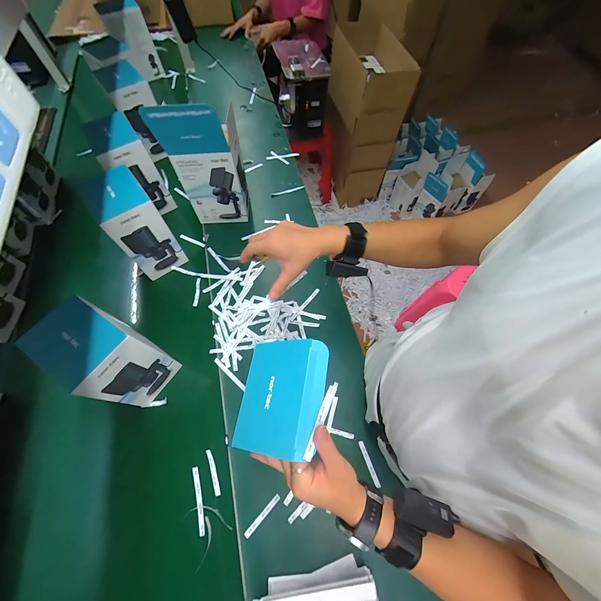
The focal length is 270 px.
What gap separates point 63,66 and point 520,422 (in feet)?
6.27

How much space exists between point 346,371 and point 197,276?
480mm

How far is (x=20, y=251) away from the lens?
0.78 metres

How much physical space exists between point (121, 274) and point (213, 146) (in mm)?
665

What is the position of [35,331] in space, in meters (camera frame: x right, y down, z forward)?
(-0.457, 0.054, 0.466)

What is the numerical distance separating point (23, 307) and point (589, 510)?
1076mm

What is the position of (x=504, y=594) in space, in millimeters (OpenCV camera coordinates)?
(220, 316, 293)

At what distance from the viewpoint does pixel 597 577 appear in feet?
0.64

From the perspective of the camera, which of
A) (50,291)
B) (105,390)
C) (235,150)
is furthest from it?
(50,291)

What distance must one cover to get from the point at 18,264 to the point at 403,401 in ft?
3.34

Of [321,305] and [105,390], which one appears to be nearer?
[105,390]

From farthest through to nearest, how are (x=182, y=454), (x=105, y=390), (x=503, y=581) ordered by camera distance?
1. (x=182, y=454)
2. (x=105, y=390)
3. (x=503, y=581)

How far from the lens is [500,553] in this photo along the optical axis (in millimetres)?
319

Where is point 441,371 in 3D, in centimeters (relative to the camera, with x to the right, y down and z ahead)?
(17.1, 8.6, 32.8)

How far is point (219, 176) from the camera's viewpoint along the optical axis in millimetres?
700

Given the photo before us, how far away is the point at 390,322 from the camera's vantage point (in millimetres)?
1456

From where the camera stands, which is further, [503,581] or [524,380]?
[503,581]

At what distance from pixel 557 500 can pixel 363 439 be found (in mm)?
401

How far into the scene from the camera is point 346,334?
0.70 meters

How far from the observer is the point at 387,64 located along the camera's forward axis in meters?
1.30

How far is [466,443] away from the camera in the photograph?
0.30m

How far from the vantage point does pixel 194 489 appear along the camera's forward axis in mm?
550

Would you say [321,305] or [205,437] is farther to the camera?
[321,305]
